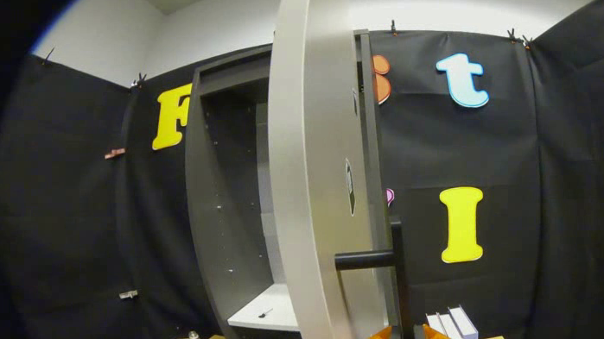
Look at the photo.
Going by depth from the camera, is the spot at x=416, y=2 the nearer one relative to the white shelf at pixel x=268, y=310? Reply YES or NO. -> NO.
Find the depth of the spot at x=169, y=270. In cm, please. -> Roughly 103.3 cm.
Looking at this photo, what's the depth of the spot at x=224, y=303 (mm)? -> Roughly 526 mm.
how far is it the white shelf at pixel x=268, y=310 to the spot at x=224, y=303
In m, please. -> Roughly 0.101 m.
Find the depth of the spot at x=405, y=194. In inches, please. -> Roughly 34.1 in.
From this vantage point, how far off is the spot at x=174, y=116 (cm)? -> Roughly 111.8 cm.
